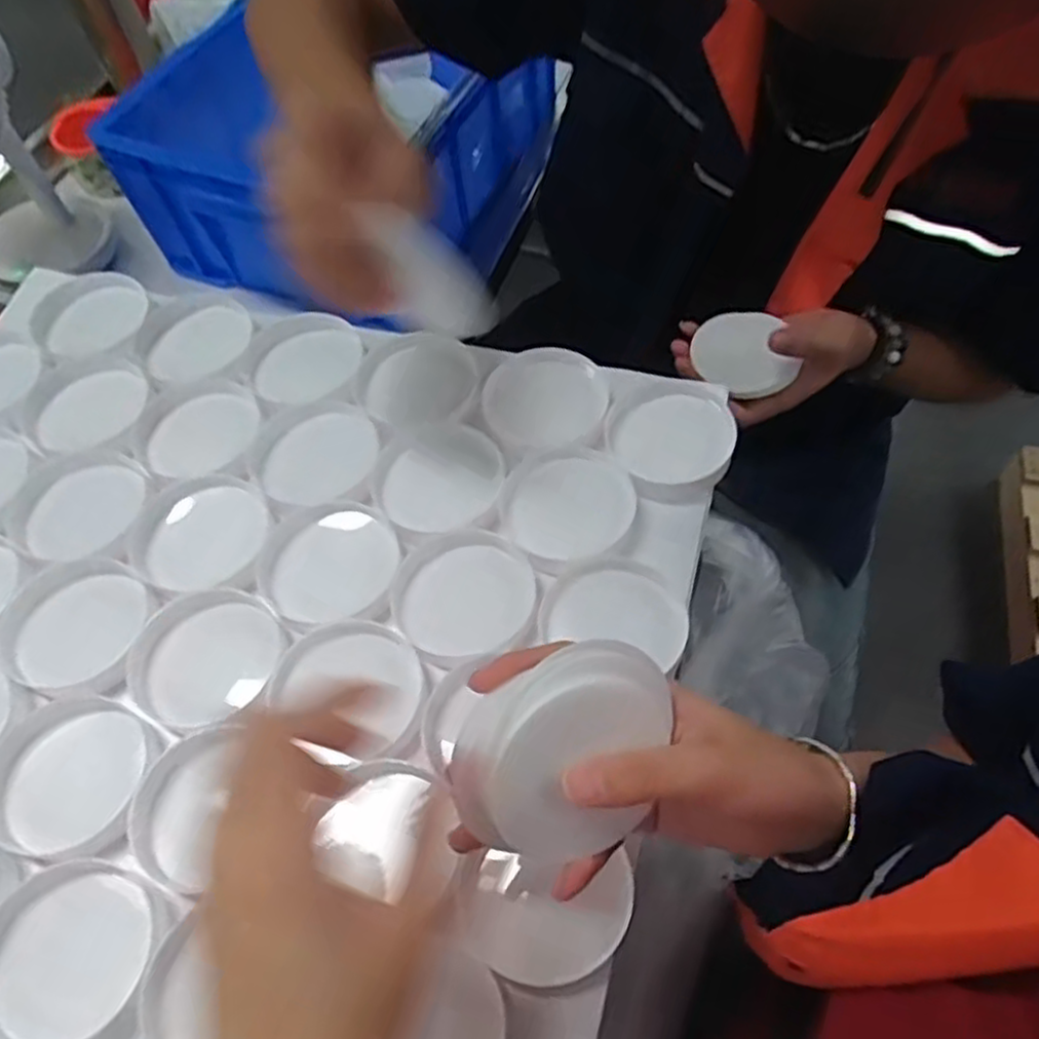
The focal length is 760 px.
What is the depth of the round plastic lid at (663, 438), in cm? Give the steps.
Endpoints: (606, 438), (736, 438)
True size ≈ 7.9 cm
Apparent size = 736 - 606 = 130 px
Distance from the camera = focal length · true size / apparent size = 760 · 7.9 / 130 = 46.2 cm
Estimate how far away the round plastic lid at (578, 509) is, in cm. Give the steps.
Endpoints: (502, 509), (637, 509)
True size ≈ 7.8 cm
Apparent size = 637 - 502 = 135 px
Distance from the camera = focal length · true size / apparent size = 760 · 7.8 / 135 = 43.9 cm
